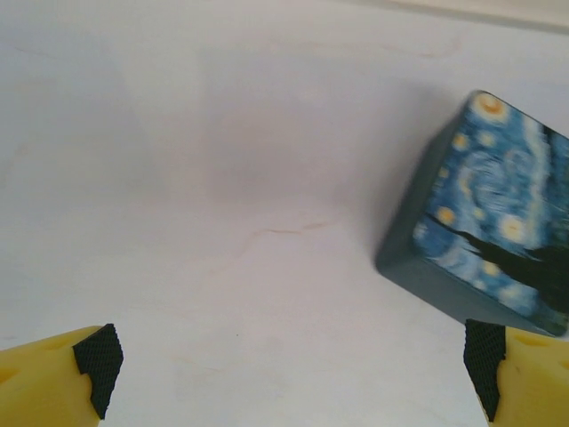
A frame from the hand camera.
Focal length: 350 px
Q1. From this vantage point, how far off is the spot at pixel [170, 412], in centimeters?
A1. 24.9 centimeters

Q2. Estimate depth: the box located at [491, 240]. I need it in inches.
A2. 9.9 inches

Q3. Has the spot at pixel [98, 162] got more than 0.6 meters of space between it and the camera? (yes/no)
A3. no

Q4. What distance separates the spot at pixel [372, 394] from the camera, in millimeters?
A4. 275 millimeters

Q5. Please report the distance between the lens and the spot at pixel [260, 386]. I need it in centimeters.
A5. 26.3 centimeters

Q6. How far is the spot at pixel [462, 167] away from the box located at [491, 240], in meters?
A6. 0.059 meters

